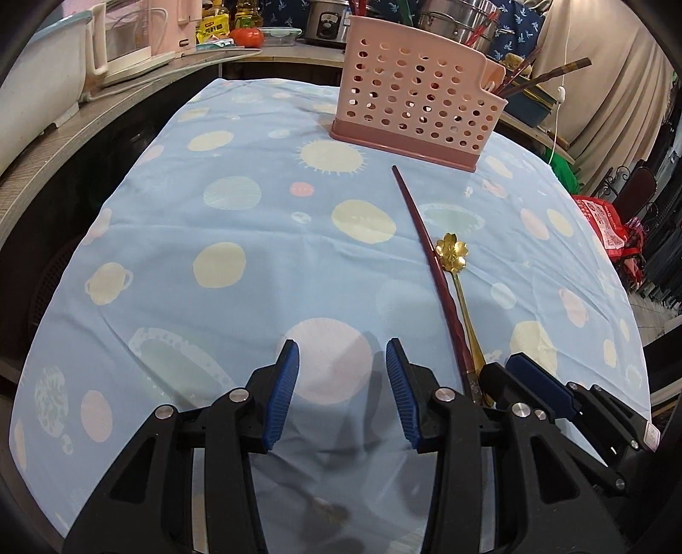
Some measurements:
### How far back from the lens is the spot at pixel 298,357?
[A] 0.121 m [B] 0.061 m
[A] 0.121 m

### Going by depth from the camera, is the spot at pixel 229,145 the nearer one relative to the spot at pixel 417,457?
[A] Yes [B] No
[B] No

### depth of the spot at pixel 171,257
[A] 0.146 m [B] 0.079 m
[A] 0.146 m

### How far does the spot at pixel 165,366 sit from the spot at pixel 491,200?
[A] 0.206 m [B] 0.132 m [C] 0.319 m
[C] 0.319 m

### Estimate the camera's range to the spot at pixel 268,106.
[A] 0.303 m [B] 0.183 m [C] 0.499 m
[A] 0.303 m

### Estimate how far the spot at pixel 268,106 lies from the spot at pixel 298,357 in the physical scene.
[A] 0.621 m [B] 0.188 m [C] 0.342 m
[C] 0.342 m

